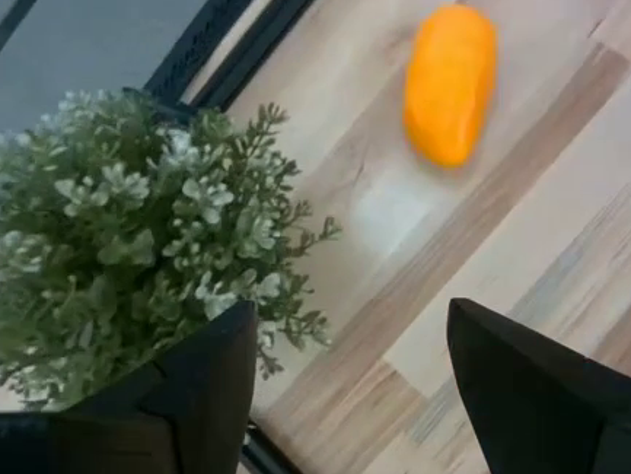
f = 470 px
(1) Is the bushy potted plant located at (114,250) nearer to the camera than the spot at pixel (0,407), or the other way round?
Solution: The bushy potted plant located at (114,250)
(2) I want to know how far the orange pepper located at (449,83) is from the camera. In cm, please. Roughly is fine.
Solution: Approx. 31cm
(3) For the spot at pixel (66,28) and the spot at pixel (309,454), whose distance to the camera is larger?
Solution: The spot at pixel (66,28)
(4) I'd like the distance from the camera to the spot at pixel (542,48). In cm, please. Roughly is fine.
Solution: Approx. 34cm
